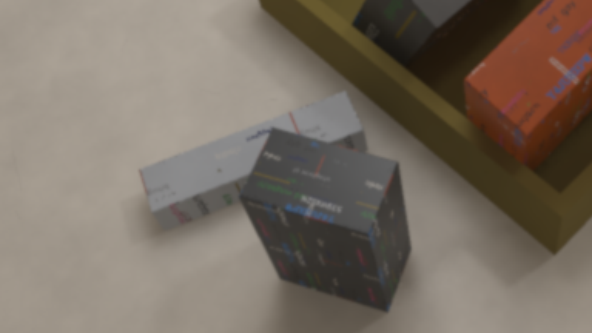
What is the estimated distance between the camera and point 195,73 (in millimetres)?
871

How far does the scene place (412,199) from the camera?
0.769 meters

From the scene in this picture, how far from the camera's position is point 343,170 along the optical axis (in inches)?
24.36

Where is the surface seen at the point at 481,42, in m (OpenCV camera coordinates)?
(0.175, -0.117, 0.830)

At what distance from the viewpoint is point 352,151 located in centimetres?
62.4

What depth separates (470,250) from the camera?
738mm

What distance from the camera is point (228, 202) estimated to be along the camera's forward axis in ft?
2.600

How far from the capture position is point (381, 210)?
1.991ft

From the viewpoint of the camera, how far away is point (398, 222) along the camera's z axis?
669mm

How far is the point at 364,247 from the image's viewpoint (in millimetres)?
616
